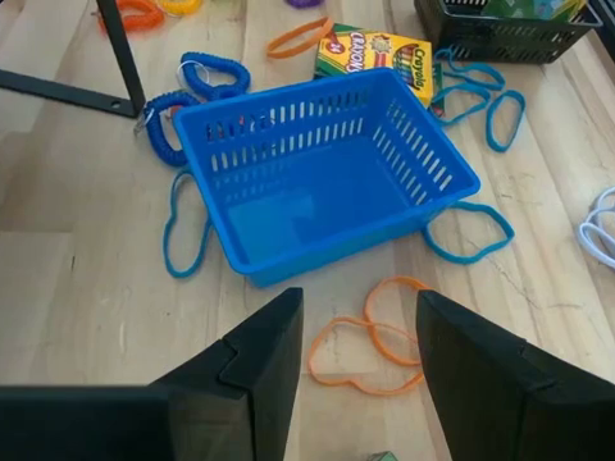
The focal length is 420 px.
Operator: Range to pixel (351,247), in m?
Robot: 0.25 m
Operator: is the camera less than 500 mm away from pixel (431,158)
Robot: yes
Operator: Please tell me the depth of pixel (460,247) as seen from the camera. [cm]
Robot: 28 cm
